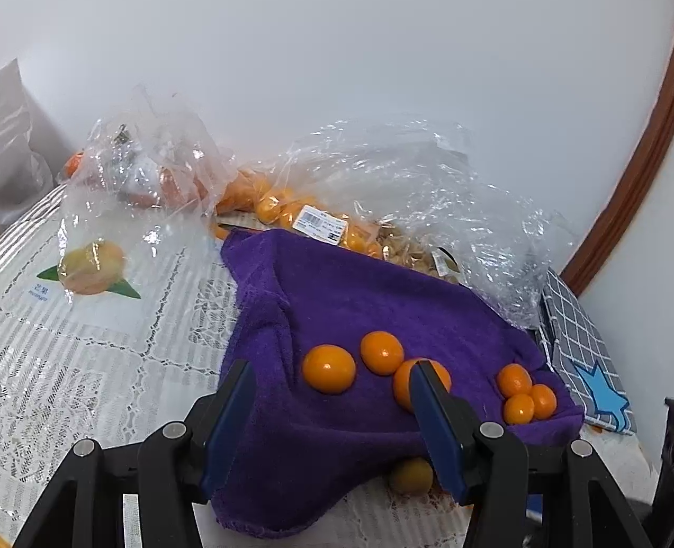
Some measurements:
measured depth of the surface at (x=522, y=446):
65 mm
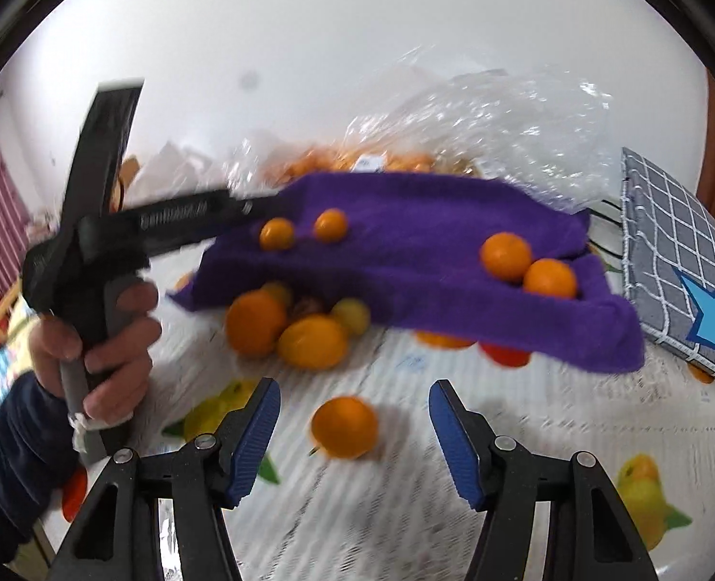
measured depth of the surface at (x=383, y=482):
119 mm
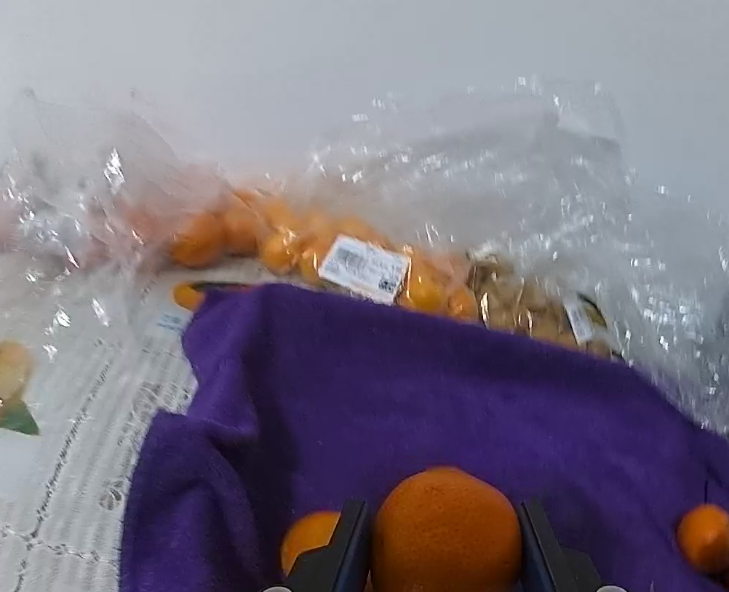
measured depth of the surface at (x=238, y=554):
119 mm
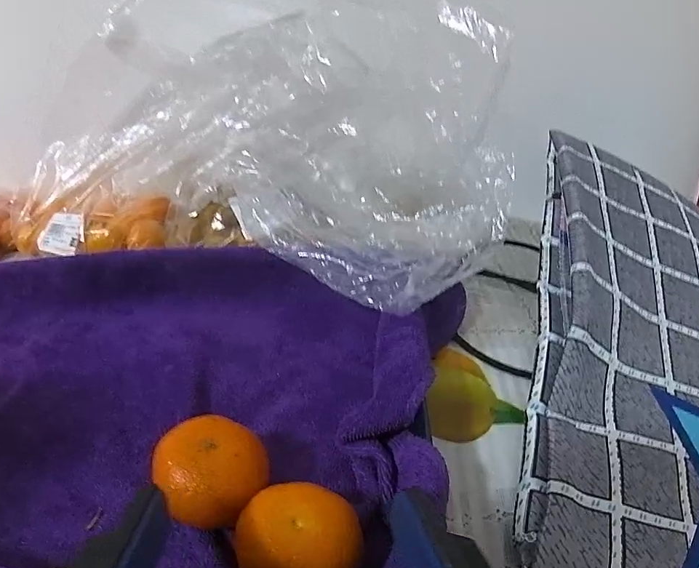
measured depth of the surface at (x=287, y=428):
182 mm
